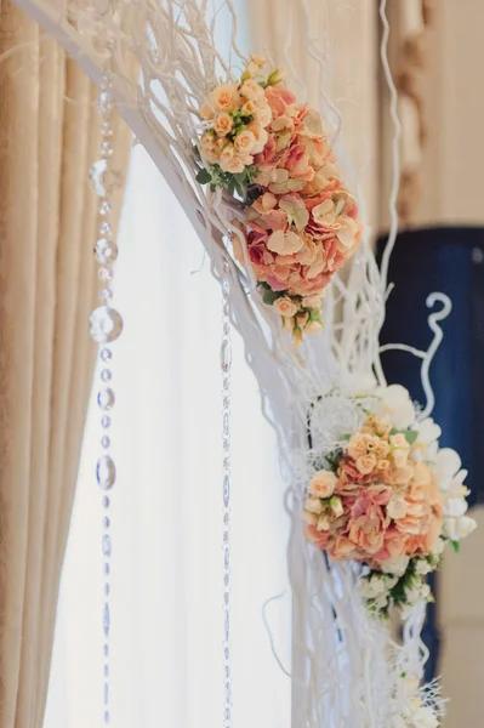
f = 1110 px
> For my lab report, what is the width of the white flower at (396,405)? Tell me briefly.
Close to 0.08 metres.
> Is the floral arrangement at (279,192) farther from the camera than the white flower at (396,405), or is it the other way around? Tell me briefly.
Probably the white flower.
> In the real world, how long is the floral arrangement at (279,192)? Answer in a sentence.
It measures roughly 0.37 metres.
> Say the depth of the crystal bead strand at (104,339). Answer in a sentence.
The crystal bead strand at (104,339) sits about 1.56 metres away.
